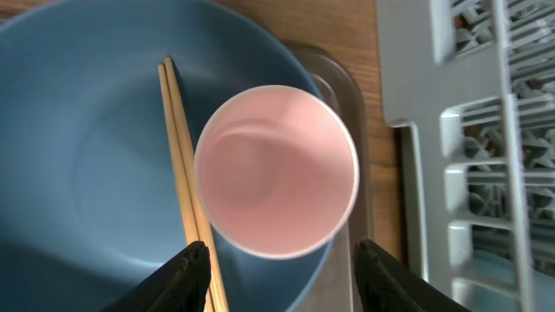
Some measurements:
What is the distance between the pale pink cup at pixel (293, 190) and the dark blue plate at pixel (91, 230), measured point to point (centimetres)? 12.7 cm
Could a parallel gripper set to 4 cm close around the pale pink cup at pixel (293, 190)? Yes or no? no
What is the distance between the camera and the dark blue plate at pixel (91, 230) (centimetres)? 17.1 cm
